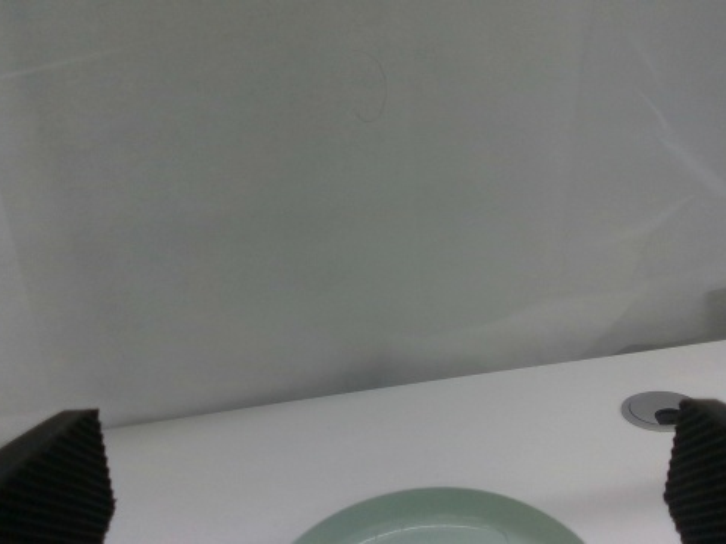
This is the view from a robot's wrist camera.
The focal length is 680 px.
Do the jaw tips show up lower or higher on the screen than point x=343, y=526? higher
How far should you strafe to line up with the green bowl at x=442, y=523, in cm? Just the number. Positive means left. -3.8
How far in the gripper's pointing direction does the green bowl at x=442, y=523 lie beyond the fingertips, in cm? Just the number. 23.6
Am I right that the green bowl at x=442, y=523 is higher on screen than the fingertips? no
